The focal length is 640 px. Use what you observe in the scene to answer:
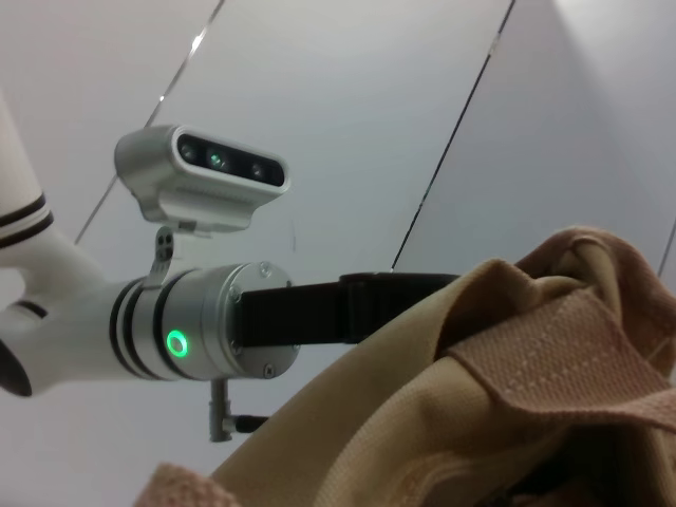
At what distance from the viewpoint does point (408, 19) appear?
97.1cm

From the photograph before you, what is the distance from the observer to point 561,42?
0.970 meters

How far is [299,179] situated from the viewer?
0.874 m

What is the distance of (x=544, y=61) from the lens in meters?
0.975

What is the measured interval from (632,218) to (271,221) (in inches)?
17.25

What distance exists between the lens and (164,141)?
0.844ft

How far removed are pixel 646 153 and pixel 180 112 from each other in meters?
0.550

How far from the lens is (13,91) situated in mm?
679

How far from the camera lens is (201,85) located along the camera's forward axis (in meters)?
0.789

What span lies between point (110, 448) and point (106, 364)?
1.734 feet

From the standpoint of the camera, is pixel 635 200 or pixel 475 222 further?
pixel 475 222

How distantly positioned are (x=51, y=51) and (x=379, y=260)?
501 millimetres

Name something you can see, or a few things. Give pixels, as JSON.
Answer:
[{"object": "handle", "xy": [559, 354]}]

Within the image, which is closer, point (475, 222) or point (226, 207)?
point (226, 207)

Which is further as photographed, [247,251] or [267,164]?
[247,251]

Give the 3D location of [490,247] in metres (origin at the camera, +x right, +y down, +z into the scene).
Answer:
(0.192, -0.010, 0.844)

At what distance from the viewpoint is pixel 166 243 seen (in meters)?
0.281

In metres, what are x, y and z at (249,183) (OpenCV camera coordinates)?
(-0.044, -0.033, 0.296)
